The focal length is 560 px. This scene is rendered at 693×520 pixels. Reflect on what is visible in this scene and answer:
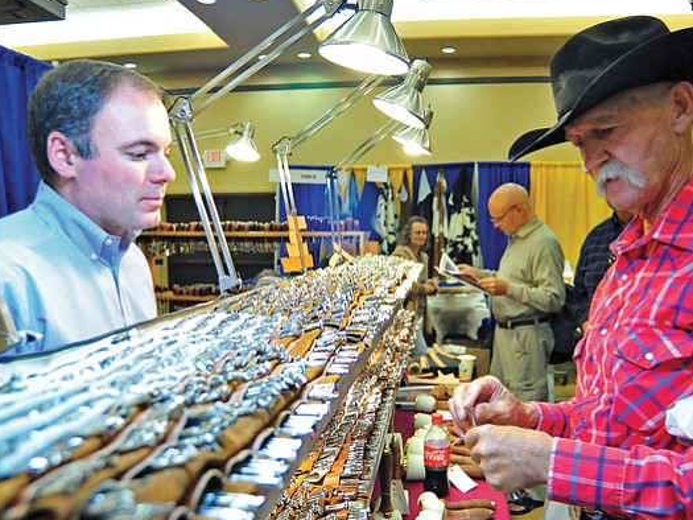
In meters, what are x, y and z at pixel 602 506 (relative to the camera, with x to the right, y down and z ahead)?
(0.60, 0.58, 1.31)

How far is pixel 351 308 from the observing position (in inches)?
81.6

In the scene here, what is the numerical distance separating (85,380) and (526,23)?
7309 mm

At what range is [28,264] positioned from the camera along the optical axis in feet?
4.67

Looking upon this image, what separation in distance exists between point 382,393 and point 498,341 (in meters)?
2.95

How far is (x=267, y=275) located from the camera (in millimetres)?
2997

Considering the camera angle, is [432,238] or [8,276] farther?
[432,238]

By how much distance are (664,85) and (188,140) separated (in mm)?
1515

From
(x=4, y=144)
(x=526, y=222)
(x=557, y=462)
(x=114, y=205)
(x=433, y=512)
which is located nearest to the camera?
(x=557, y=462)

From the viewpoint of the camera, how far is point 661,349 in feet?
4.52

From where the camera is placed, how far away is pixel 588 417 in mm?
1571

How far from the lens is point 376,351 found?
2.47 meters

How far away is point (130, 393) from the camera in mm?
757

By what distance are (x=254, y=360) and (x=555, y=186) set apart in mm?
7729

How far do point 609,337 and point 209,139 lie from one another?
27.9 ft

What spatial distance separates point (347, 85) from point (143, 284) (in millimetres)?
7509

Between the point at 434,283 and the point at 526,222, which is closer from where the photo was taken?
the point at 526,222

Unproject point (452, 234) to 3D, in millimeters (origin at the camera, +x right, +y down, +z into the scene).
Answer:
(1528, -373, 8066)

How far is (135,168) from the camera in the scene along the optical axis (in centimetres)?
160

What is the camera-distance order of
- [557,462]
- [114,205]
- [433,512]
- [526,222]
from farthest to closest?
1. [526,222]
2. [433,512]
3. [114,205]
4. [557,462]

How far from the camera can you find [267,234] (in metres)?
5.82

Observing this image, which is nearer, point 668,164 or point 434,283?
point 668,164

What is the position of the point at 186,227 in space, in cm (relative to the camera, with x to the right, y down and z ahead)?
(-172, -35, 597)
